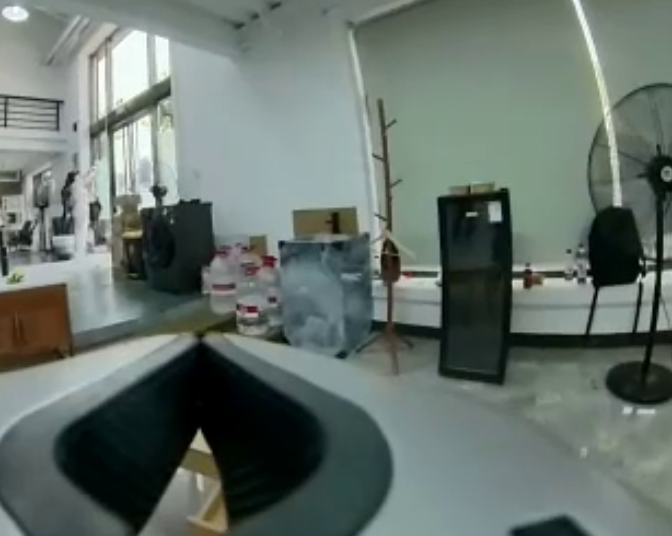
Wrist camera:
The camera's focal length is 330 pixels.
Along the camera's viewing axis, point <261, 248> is 3.35 meters out.
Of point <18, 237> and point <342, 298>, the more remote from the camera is point <18, 237>.
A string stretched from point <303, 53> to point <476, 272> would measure 2.32 meters.
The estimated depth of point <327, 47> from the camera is 2.58 meters.
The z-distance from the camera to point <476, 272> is 2.01 meters.
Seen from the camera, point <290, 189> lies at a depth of 3.07 meters.
